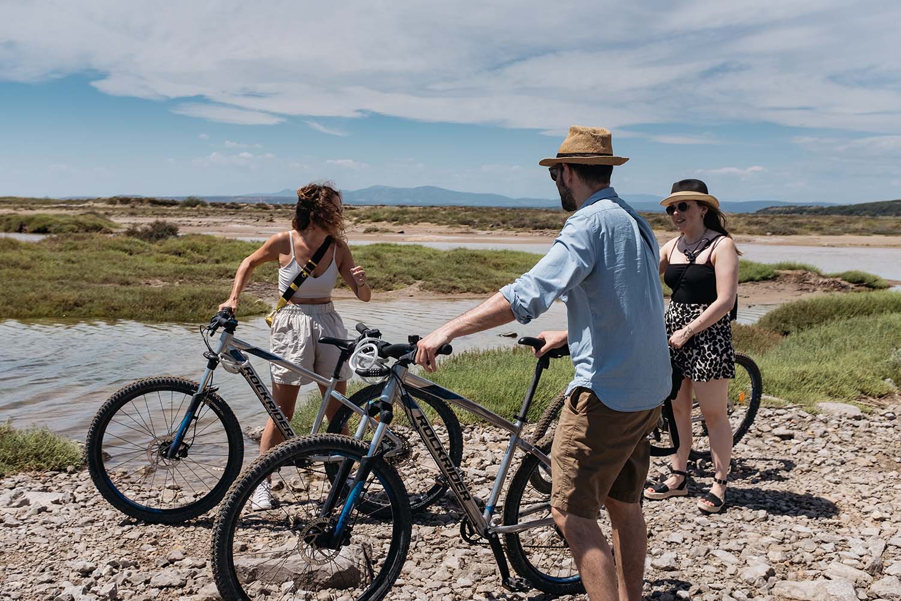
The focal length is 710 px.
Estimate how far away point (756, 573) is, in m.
4.125
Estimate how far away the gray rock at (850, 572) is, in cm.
413.7
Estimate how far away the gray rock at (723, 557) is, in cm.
440.6
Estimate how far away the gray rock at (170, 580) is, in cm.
389.5
